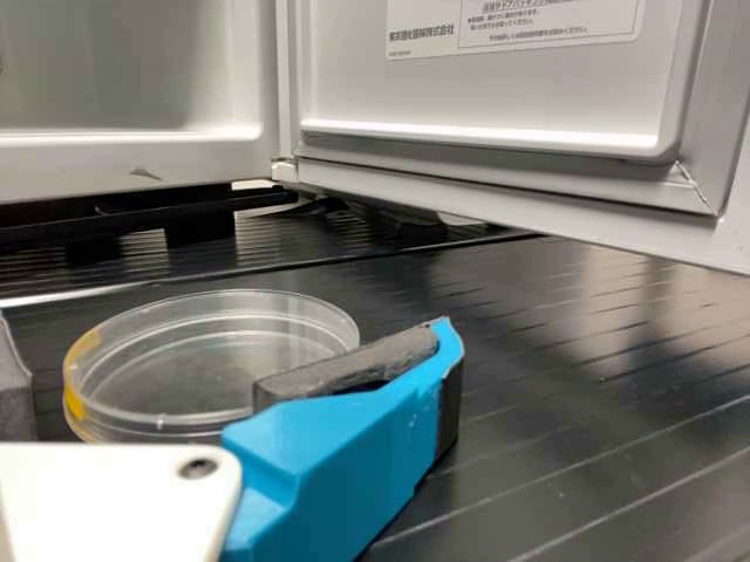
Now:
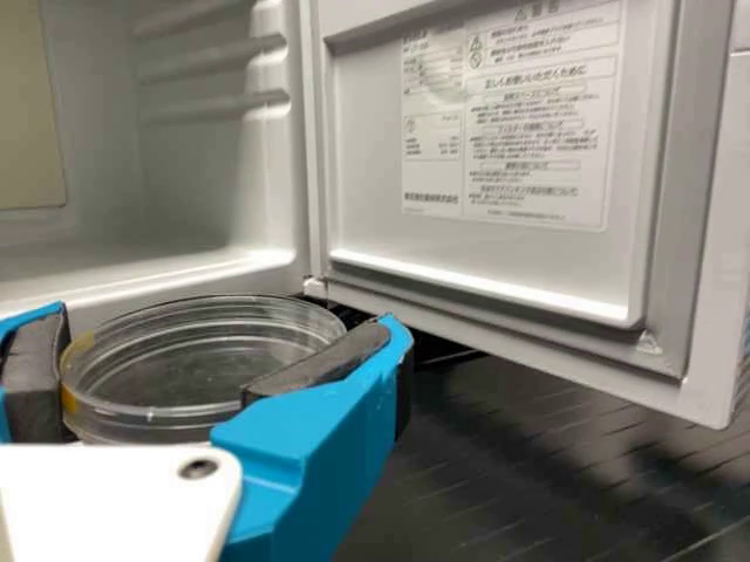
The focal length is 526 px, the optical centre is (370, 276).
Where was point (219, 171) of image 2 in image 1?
[176, 35]
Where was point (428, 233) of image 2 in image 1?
[416, 81]
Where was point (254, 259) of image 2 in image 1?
[215, 134]
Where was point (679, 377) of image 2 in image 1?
[716, 214]
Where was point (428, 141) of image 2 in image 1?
out of view
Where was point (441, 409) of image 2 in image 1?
[424, 284]
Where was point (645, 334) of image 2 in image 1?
[677, 165]
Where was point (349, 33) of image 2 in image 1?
out of view
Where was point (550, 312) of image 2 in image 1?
[560, 155]
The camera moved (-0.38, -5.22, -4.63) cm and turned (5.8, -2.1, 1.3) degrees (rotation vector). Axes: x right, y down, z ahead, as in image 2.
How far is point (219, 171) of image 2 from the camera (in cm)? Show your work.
Same point in image 1: (176, 35)
Lens distortion: small
Corrected for the turn = (176, 35) rotated by (-5.8, 2.1, -1.3) degrees = (200, 103)
Disparity in y = 103 - 171 = -68 px
Pixels from centre = 103 - 276 = -173 px
Depth = (focal length · move down - pixels from centre · move ahead) / disparity = (526 · (-5.22) - (-173) · (-4.63)) / (-68) = (-2745.72 - 800.99) / (-68) = -3546.71 / (-68) = 52.2 cm
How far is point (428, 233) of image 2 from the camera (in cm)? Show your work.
Same point in image 1: (416, 81)
Lens distortion: small
Corrected for the turn = (416, 81) rotated by (-5.8, 2.1, -1.3) degrees = (430, 138)
Disparity in y = 138 - 233 = -95 px
Pixels from centre = 138 - 276 = -138 px
Depth = (focal length · move down - pixels from centre · move ahead) / disparity = (526 · (-5.22) - (-138) · (-4.63)) / (-95) = (-2745.72 - 638.94) / (-95) = -3384.66 / (-95) = 35.6 cm
